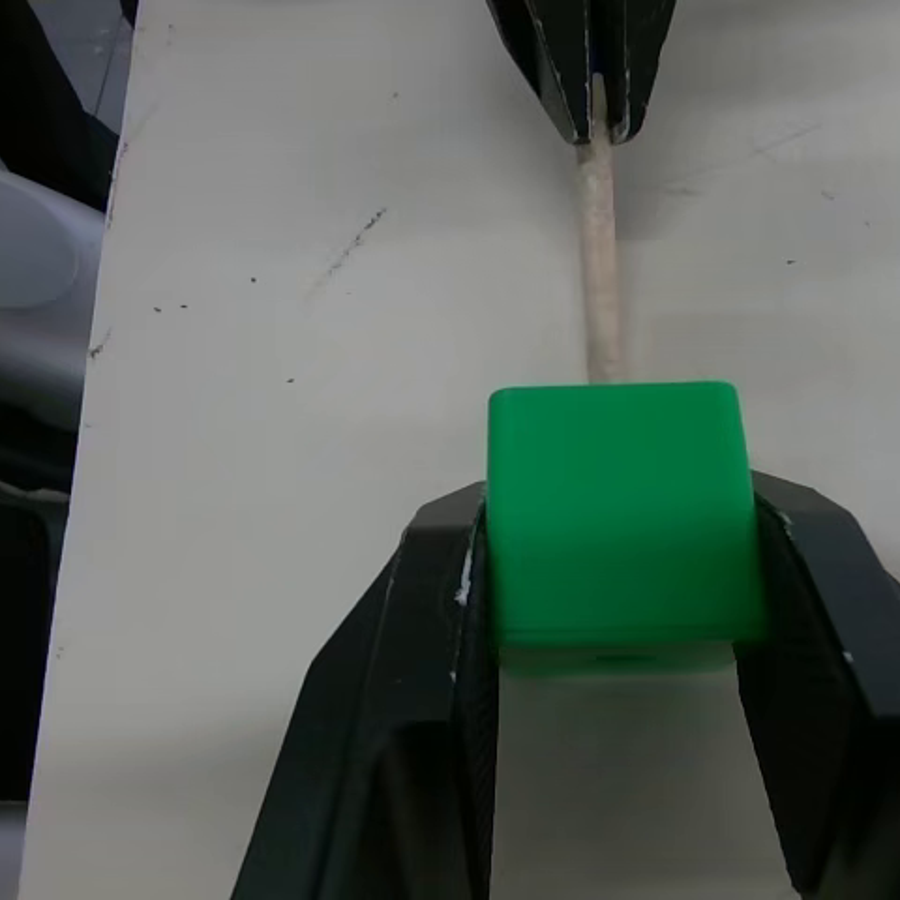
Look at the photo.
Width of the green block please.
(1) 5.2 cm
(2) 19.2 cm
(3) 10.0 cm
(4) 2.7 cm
4
